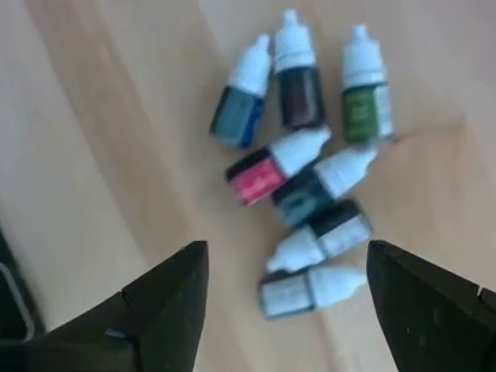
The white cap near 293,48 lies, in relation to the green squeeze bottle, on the left side of it in the image.
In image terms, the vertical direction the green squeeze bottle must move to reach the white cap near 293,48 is up.
